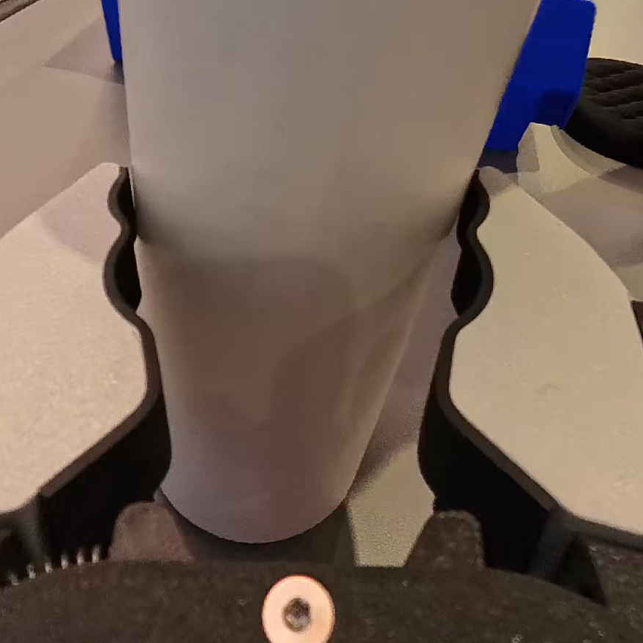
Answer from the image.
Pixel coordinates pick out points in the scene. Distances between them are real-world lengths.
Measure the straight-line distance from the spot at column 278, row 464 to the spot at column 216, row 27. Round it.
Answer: About 0.11 meters, straight-line.
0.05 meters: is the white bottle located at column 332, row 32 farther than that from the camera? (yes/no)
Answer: yes
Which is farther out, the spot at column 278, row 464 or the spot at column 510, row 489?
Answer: the spot at column 278, row 464
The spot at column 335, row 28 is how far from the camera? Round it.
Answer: About 0.07 meters from the camera.
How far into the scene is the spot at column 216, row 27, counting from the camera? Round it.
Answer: The camera is 0.07 meters from the spot at column 216, row 27.
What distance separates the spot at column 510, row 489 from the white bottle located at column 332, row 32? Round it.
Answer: I get 0.06 meters.
